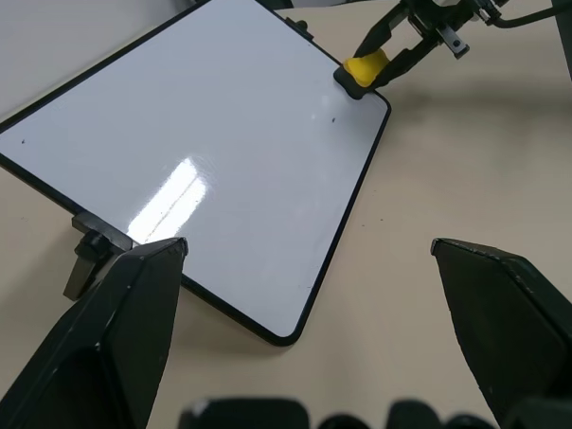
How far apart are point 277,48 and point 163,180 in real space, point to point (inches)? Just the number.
7.2
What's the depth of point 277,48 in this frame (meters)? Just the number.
0.331
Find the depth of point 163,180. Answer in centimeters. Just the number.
21.5
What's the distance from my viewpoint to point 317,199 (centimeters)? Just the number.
26.6
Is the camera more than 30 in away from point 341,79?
no
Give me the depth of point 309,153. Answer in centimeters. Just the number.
28.4
